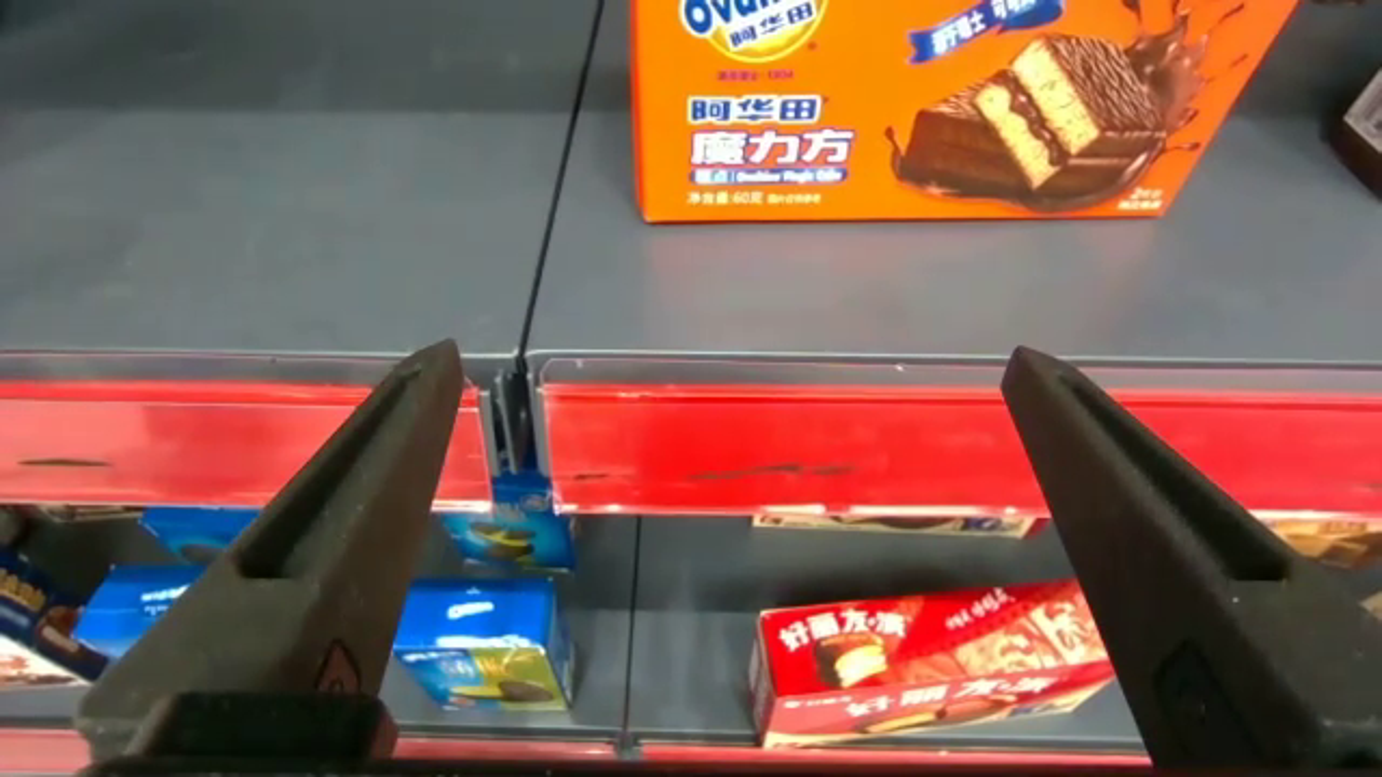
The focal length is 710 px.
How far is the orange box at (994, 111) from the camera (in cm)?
21.1
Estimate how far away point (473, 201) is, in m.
0.247
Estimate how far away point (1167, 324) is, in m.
0.206
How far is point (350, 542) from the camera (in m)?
0.080
